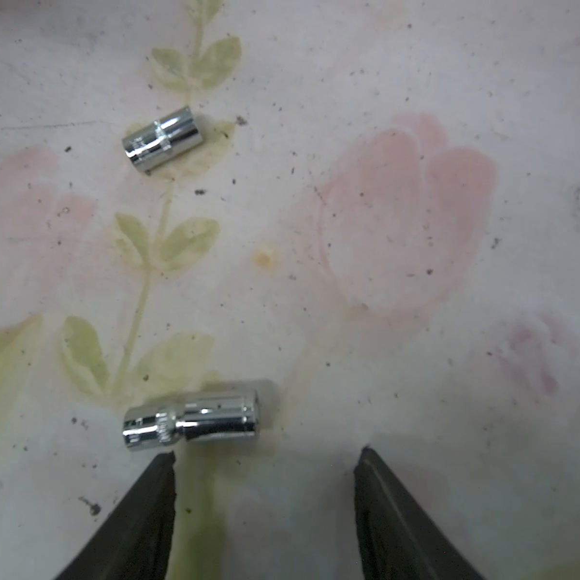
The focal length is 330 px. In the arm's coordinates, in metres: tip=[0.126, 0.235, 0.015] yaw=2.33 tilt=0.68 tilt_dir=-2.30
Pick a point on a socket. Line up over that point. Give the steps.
Socket: at (191, 421)
Going straight down, the gripper lands at: (263, 465)
Gap right in the image ~ -0.022 m
Gap up in the image ~ 0.012 m
Image right, in the arm's axes = (cos(yaw), sin(yaw)) = (cos(2.33), sin(2.33)) = (-0.688, 0.725)
Image up, in the arm's axes = (-sin(yaw), cos(yaw)) = (-0.725, -0.688)
Move = gap right * image right + gap up * image up = -0.022 * (-0.688, 0.725) + 0.012 * (-0.725, -0.688) = (0.006, -0.024) m
Target = tip + move = (0.126, 0.235) + (0.006, -0.024) = (0.132, 0.211) m
Distance to move = sqrt(0.006**2 + (-0.024)**2) = 0.025 m
Lined up before moving (within 0.02 m)? 0.025 >= 0.02, so no
